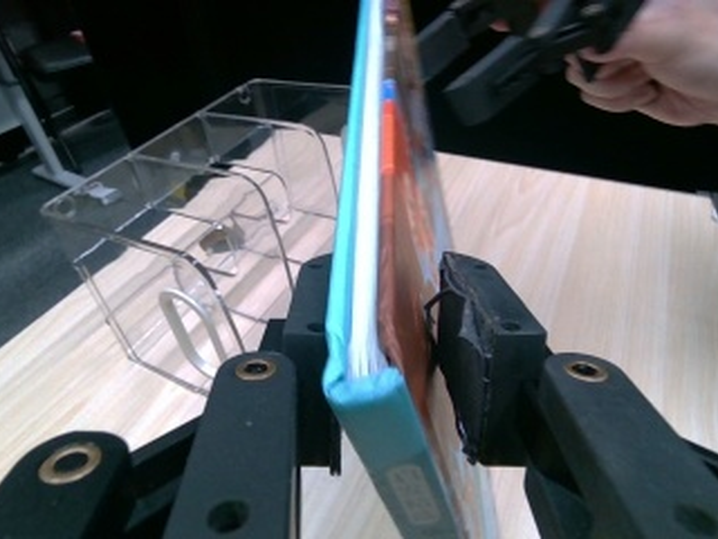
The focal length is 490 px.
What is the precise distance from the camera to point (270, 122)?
0.405 meters

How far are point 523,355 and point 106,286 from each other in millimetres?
334

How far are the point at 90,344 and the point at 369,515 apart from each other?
0.271 metres

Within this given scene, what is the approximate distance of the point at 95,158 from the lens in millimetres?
2088

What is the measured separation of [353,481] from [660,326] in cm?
26.8

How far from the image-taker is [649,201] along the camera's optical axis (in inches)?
19.99

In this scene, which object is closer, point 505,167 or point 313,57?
point 505,167

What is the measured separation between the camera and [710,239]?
45.8cm

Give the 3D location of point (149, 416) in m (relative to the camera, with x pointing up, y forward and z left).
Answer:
(-0.106, 0.348, 0.151)

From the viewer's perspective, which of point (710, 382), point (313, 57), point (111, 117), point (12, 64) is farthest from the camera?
point (111, 117)

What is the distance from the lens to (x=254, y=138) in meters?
0.420

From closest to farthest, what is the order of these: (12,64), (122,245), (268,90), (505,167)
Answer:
1. (122,245)
2. (268,90)
3. (505,167)
4. (12,64)

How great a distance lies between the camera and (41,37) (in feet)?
6.310

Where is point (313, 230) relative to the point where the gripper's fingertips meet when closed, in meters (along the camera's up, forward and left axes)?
(0.049, 0.397, 0.056)

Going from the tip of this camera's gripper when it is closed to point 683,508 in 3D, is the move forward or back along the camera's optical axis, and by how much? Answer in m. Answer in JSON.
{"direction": "back", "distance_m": 0.067}

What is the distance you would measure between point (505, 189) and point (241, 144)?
0.958 feet

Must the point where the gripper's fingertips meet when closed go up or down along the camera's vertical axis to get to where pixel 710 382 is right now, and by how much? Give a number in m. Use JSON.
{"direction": "down", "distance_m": 0.072}

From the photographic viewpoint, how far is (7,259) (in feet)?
5.091

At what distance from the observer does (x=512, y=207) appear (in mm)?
518

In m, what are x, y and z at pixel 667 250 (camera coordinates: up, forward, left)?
(0.018, 0.449, -0.284)

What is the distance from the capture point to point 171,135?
0.386 meters

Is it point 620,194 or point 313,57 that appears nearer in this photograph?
point 620,194

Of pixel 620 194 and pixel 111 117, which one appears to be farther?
pixel 111 117

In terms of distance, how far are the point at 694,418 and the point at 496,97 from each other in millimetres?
254

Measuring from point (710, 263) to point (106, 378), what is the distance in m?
0.520

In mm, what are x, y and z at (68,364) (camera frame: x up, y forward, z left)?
(-77, 388, 235)

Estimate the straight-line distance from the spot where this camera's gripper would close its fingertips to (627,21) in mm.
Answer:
197
